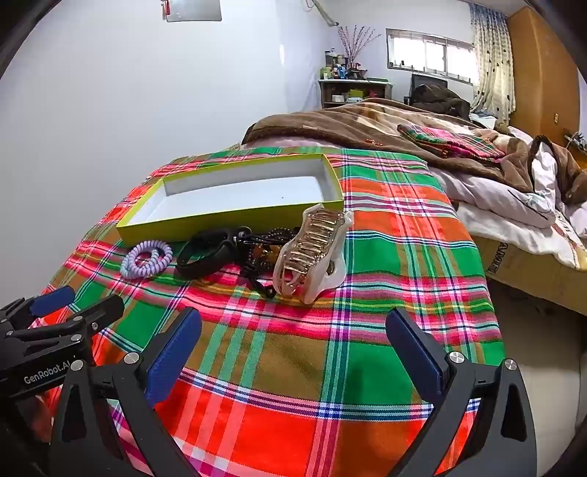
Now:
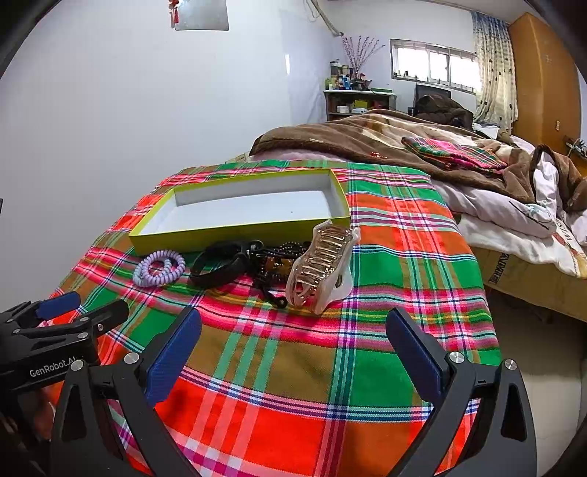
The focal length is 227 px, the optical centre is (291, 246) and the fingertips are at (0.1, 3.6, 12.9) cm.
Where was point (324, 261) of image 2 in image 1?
[314, 246]
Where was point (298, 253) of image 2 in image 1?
[287, 239]
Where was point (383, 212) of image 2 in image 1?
[379, 198]
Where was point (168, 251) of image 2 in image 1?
[155, 241]
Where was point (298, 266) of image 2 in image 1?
[286, 252]
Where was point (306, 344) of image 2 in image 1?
[297, 336]
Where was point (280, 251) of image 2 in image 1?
[268, 237]
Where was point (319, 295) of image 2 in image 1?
[309, 283]
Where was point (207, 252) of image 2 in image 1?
[194, 240]
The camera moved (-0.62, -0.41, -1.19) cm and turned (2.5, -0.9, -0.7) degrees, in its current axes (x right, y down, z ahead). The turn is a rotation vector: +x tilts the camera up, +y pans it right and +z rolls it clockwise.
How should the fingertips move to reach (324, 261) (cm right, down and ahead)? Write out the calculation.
Same point in image 1: (314, 246)
Lens distortion: small
With the camera's turn undone = (314, 246) rotated by (-2.5, 0.9, 0.7) degrees = (318, 256)
Disparity in x = 318 - 324 = -6 px, too small to triangulate
Depth by eye ~ 16.7 cm
Right of the camera = (x - centre x) * depth / focal length = (324 - 291) * 16.7 / 227 = 2.4 cm
Down from the camera = (y - centre y) * depth / focal length = (261 - 246) * 16.7 / 227 = 1.1 cm
Offset = (right, down, depth) - fingertips = (2.4, 1.1, 16.7) - (0.1, 3.6, 12.9) = (2.3, -2.5, 3.8) cm
Would the fingertips close on that exact spot? no
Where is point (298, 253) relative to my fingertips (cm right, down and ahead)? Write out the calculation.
Same point in image 1: (287, 239)
Lens distortion: small
With the camera's turn undone = (287, 239) rotated by (-2.5, 0.9, 0.7) degrees = (291, 249)
Disparity in x = 291 - 298 = -7 px, too small to triangulate
Depth by eye ~ 20.8 cm
Right of the camera = (x - centre x) * depth / focal length = (298 - 291) * 20.8 / 227 = 0.6 cm
Down from the camera = (y - centre y) * depth / focal length = (253 - 246) * 20.8 / 227 = 0.6 cm
Offset = (right, down, depth) - fingertips = (0.6, 0.6, 20.8) - (0.1, 3.6, 12.9) = (0.5, -3.0, 7.9) cm
Would the fingertips close on that exact spot? no
